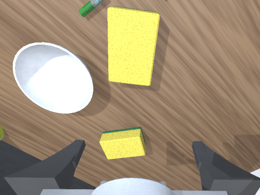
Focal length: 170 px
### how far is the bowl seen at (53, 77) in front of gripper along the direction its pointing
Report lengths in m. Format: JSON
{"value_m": 0.168}

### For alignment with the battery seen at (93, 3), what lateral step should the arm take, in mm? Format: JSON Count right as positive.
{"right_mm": -68}

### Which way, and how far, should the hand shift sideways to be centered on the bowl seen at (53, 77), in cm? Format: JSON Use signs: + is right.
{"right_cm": -16.0}

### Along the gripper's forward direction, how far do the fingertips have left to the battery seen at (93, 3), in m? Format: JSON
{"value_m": 0.160}

